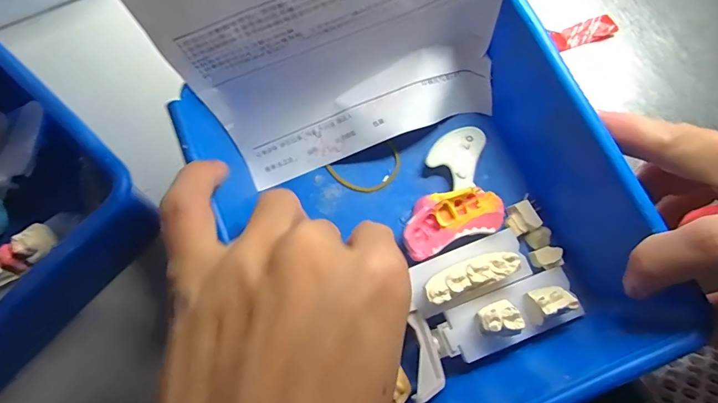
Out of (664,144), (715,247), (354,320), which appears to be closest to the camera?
(354,320)

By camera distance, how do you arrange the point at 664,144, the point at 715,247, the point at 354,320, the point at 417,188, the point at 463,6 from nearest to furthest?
1. the point at 354,320
2. the point at 715,247
3. the point at 664,144
4. the point at 463,6
5. the point at 417,188

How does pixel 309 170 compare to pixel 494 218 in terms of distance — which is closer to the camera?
pixel 494 218

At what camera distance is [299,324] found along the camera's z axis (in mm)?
112

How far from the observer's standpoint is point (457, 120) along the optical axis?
233mm

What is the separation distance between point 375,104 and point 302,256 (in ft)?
0.399

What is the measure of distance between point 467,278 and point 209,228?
0.116 m

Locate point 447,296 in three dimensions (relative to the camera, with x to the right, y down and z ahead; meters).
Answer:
(0.040, 0.043, 0.193)

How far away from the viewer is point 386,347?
11.8 cm

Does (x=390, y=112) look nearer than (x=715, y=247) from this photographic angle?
No

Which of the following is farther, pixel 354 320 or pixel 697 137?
pixel 697 137

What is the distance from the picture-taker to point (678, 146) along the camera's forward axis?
0.157m

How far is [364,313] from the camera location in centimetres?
11.7

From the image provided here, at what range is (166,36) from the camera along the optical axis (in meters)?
0.157

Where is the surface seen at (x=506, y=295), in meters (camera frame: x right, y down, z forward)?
(0.071, 0.045, 0.206)

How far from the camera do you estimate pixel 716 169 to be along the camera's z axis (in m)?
0.155

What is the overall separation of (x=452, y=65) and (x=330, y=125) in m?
0.071

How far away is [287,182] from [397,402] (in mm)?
122

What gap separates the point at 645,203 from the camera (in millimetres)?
162

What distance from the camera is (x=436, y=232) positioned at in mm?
214

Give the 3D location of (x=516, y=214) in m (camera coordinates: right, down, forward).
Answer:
(0.079, 0.007, 0.215)

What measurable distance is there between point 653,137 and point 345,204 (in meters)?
0.138

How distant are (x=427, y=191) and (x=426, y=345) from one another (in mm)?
77
